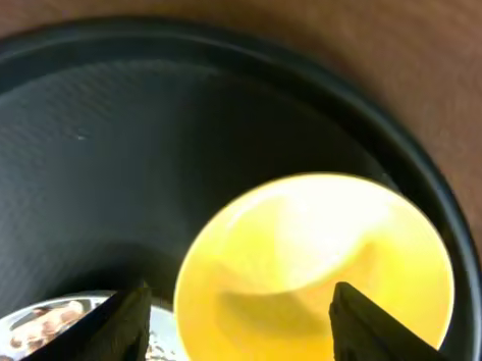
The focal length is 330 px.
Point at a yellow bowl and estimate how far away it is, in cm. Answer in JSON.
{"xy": [323, 260], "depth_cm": 18.3}
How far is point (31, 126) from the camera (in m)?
0.173
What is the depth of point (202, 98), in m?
0.172
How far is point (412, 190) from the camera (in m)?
0.176
